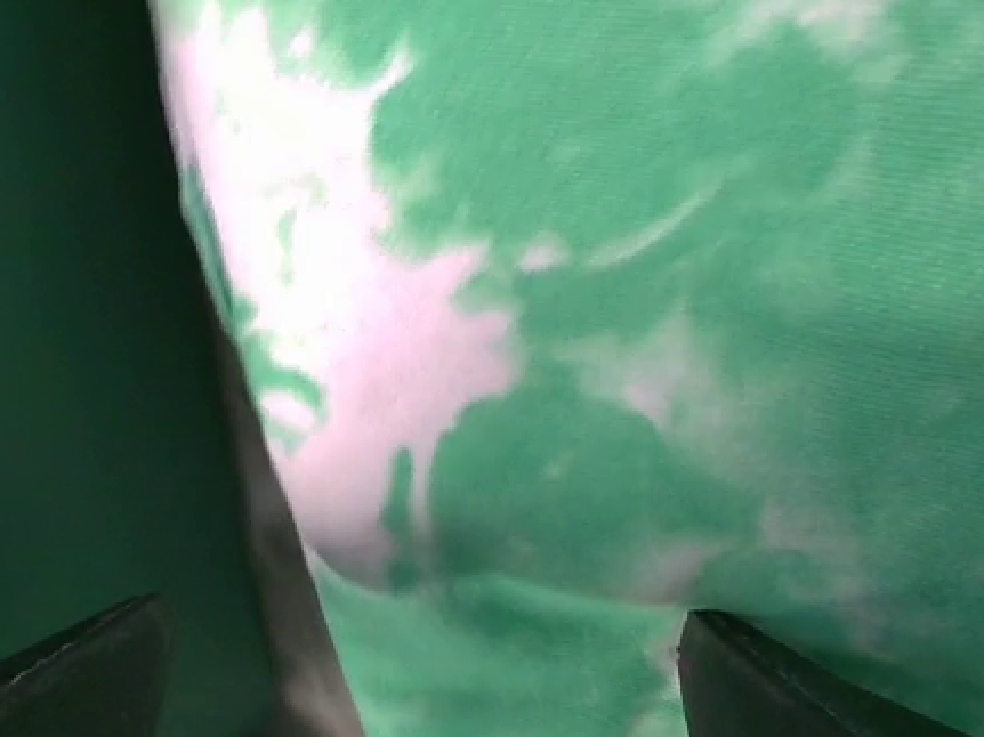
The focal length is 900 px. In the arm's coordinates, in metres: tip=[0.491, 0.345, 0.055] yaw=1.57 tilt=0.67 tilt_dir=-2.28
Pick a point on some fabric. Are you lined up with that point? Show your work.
Fabric: at (658, 293)
Going straight down, the gripper lands at: (419, 617)
Error right in the picture ≈ 0.035 m
Error up in the picture ≈ 0.057 m
Picture right, in the arm's axes = (cos(yaw), sin(yaw)) = (cos(1.57), sin(1.57)) = (0.001, 1.000)
Picture up, in the arm's axes = (-sin(yaw), cos(yaw)) = (-1.000, 0.001)
Move = error right × picture right + error up × picture up = 0.035 × (0.001, 1.000) + 0.057 × (-1.000, 0.001) = (-0.057, 0.035) m
New position = tip + move = (0.491, 0.345) + (-0.057, 0.035) = (0.434, 0.380) m
Length of the move = √((-0.057)² + 0.035²) = 0.067 m
Lined up (within 0.02 m)? 0.067 ≥ 0.02, so no
